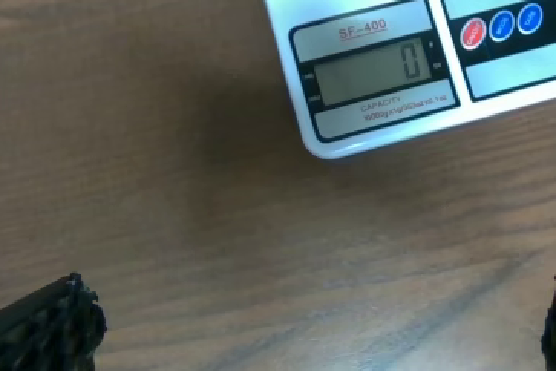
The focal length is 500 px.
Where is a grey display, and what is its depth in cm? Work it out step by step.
Position in the image: (389, 68)
Opposite edges: (318, 85), (427, 57)
Size in the image = sqrt((427 - 318)**2 + (85 - 57)**2) = 113 px
True size ~ 5.1 cm
Distance = focal length * true size / size in the image = 500 * 5.1 / 113 = 22.6 cm
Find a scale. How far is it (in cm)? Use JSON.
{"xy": [437, 23], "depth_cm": 23.1}
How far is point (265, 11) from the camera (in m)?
0.251
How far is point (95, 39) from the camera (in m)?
0.247
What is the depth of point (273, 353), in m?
0.216
